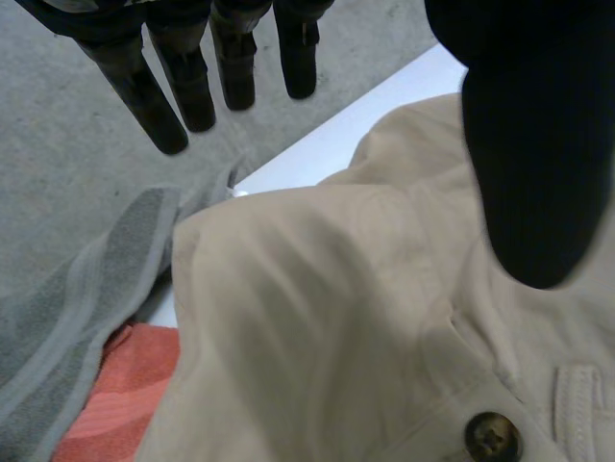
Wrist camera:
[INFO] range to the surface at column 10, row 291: 0.575 m
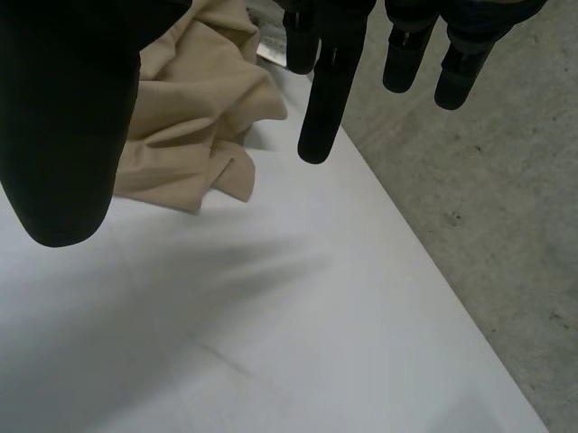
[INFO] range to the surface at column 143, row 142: 0.260 m
